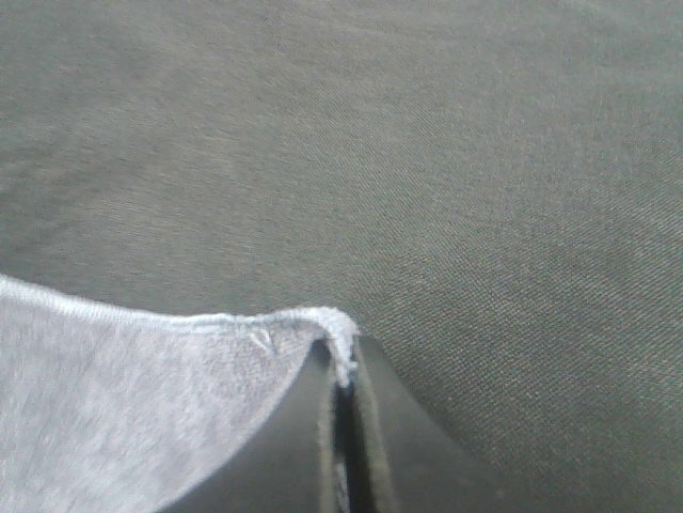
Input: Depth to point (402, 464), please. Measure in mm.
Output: 70 millimeters.
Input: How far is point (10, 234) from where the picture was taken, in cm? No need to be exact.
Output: 27 centimeters.
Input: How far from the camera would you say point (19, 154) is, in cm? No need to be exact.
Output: 31 centimeters.
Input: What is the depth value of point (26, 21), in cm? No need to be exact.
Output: 39 centimeters.
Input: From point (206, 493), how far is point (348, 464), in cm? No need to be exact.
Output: 5 centimeters.
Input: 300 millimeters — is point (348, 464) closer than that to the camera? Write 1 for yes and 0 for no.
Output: 1
